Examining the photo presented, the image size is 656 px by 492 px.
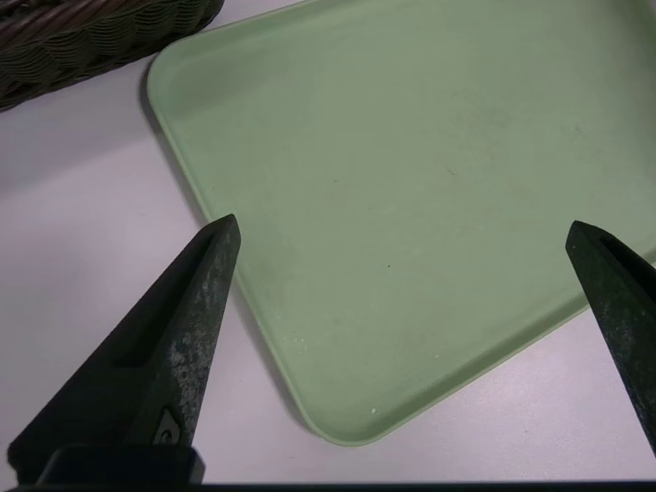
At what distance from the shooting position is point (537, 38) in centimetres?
32.5

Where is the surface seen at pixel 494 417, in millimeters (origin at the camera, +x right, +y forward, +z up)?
(107, 272, -110)

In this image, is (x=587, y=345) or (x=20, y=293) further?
(x=587, y=345)

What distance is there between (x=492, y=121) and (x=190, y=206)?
214 mm

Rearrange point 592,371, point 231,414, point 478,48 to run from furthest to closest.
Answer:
point 478,48 → point 592,371 → point 231,414

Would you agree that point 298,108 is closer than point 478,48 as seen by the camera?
Yes

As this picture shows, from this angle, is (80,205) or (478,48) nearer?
(80,205)

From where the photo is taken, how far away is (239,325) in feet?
0.875

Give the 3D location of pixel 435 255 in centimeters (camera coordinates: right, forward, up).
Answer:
(7.1, 28.5, -0.7)

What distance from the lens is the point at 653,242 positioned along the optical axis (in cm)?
30.6

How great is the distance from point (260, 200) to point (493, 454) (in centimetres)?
21.7

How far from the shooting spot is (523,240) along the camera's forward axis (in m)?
0.294

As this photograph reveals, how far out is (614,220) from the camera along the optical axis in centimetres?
30.6

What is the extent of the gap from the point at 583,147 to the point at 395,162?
14.8cm

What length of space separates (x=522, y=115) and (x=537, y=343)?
0.164m

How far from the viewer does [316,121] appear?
0.292 m

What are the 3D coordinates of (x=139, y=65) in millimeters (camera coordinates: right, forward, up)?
(-118, 289, 113)

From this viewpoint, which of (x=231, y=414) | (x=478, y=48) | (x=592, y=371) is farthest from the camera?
(x=478, y=48)

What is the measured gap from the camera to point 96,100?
0.282 metres

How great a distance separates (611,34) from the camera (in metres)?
0.335

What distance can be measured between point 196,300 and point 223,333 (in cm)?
17.9

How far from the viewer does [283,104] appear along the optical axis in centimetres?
29.2

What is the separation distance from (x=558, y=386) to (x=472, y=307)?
0.081m
